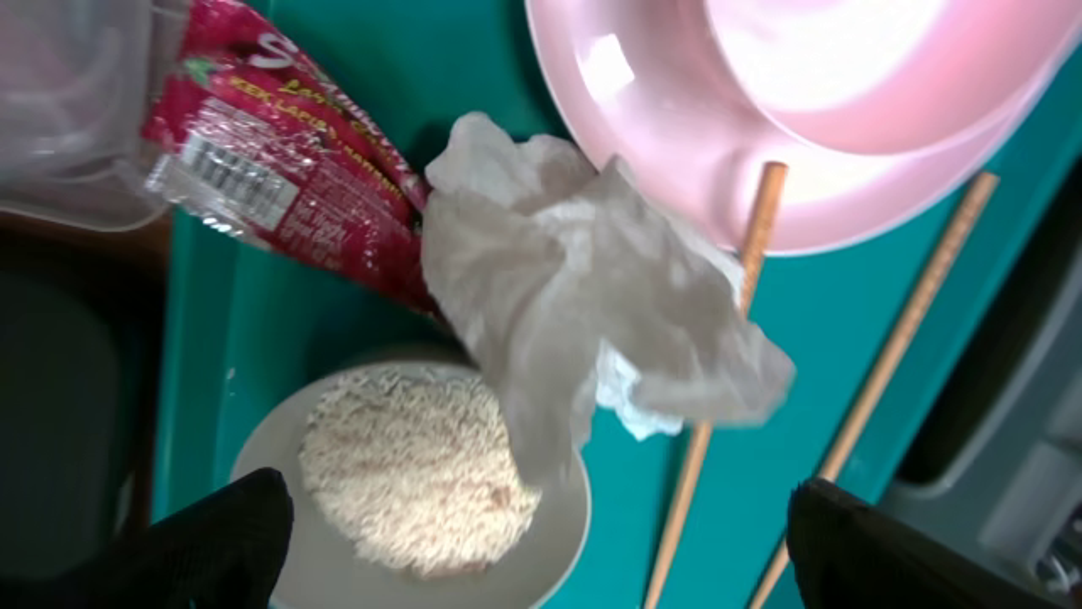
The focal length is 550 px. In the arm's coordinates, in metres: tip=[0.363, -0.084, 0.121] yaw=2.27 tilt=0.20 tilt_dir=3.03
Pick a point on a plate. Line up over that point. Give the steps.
Plate: pixel (651, 104)
Where the gripper would land: (522, 423)
Error right in the picture ≈ 0.052 m
Error up in the picture ≈ 0.068 m
Picture right, in the arm's axes = (cos(yaw), sin(yaw)) = (cos(2.27), sin(2.27)) = (-0.644, 0.765)
Picture up, in the arm's axes = (-sin(yaw), cos(yaw)) = (-0.765, -0.644)
Move = error right · picture right + error up · picture up = 0.052 · (-0.644, 0.765) + 0.068 · (-0.765, -0.644) = (-0.086, -0.004) m
Goal = tip + move = (0.363, -0.084) + (-0.086, -0.004) = (0.277, -0.088) m
Length of the move = √((-0.086)² + (-0.004)²) = 0.086 m
Already lined up (within 0.02 m)? 0.086 ≥ 0.02, so no
